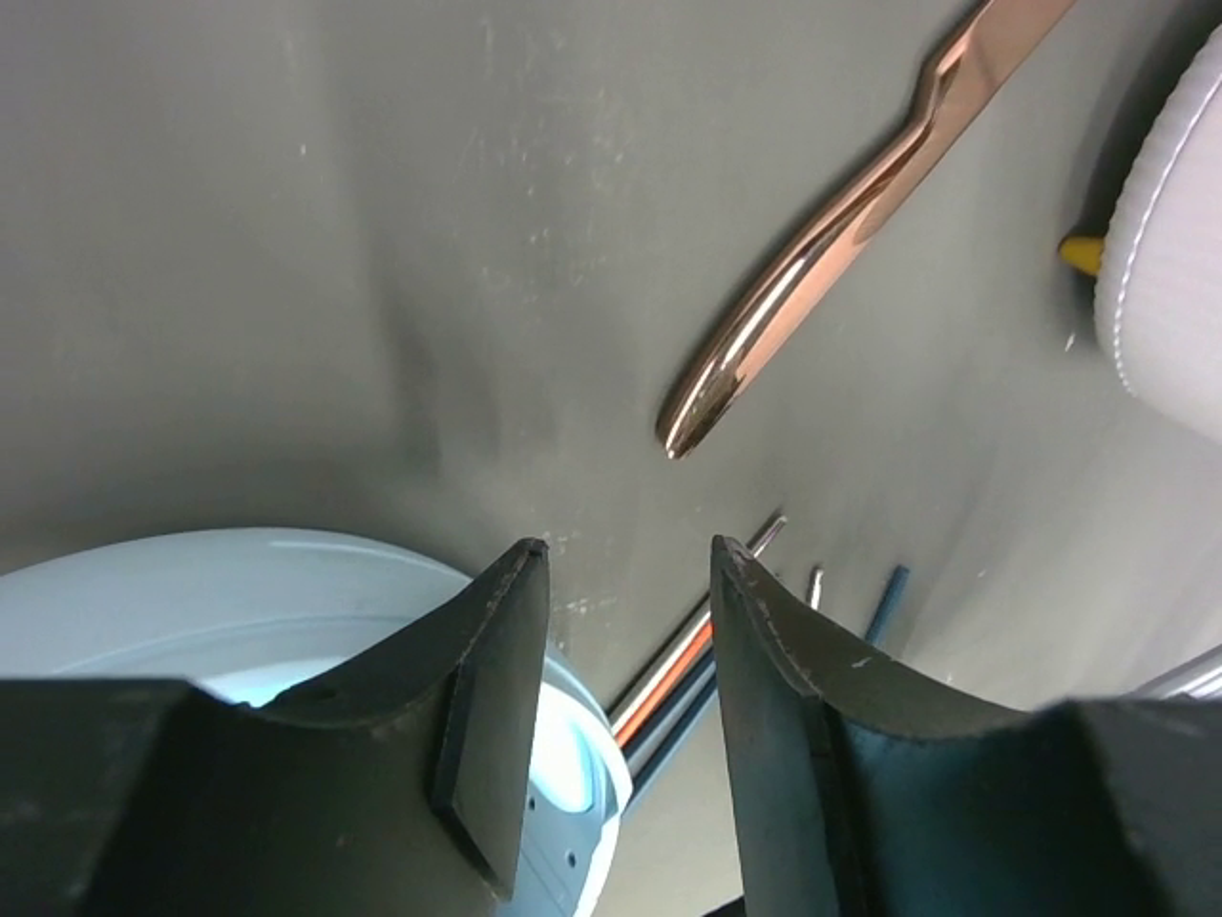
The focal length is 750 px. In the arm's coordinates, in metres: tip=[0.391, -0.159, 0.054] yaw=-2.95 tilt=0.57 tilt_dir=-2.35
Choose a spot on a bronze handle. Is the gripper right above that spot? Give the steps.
Bronze handle: pixel (986, 48)
Going straight down, the gripper lands at: (555, 469)
Offset right in the image ≈ 0.105 m
Offset up in the image ≈ 0.085 m
Image right, in the arm's axes = (cos(yaw), sin(yaw)) = (cos(-2.95), sin(-2.95)) = (-0.982, -0.190)
Image up, in the arm's axes = (-sin(yaw), cos(yaw)) = (0.190, -0.982)
Move = offset right * image right + offset up * image up = 0.105 * (-0.982, -0.190) + 0.085 * (0.190, -0.982) = (-0.087, -0.103) m
New position = tip + move = (0.391, -0.159) + (-0.087, -0.103) = (0.304, -0.262) m
Distance to move = sqrt((-0.087)^2 + (-0.103)^2) = 0.135 m
Lined up (within 0.02 m)? 0.135 >= 0.02, so no
